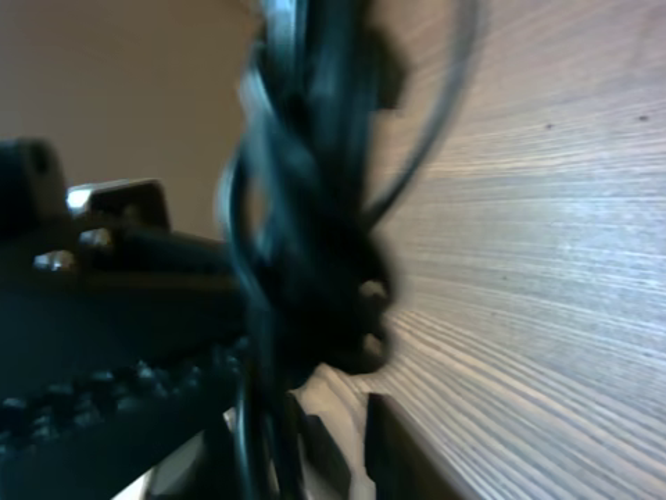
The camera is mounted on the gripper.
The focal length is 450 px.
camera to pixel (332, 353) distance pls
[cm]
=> 8.1 centimetres, roughly.
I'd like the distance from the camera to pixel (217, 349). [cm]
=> Depth: 8.5 centimetres.
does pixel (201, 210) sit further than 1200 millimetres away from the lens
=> no
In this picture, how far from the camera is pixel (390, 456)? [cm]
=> Its depth is about 7.2 centimetres.
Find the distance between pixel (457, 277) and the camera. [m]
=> About 0.352 metres.
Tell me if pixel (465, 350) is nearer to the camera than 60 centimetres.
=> yes
